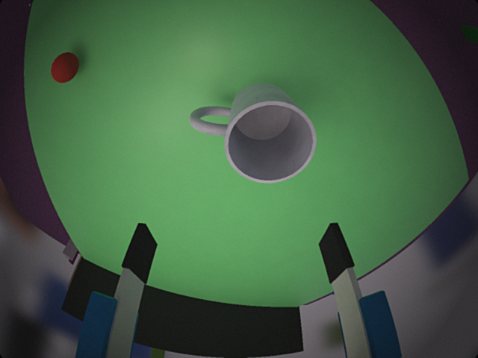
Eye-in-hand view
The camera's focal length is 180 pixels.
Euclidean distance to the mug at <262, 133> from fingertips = 0.151 meters
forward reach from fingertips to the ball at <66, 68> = 0.123 meters
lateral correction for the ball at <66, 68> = left
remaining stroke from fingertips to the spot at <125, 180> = 0.159 meters
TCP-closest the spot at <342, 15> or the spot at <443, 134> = the spot at <342, 15>
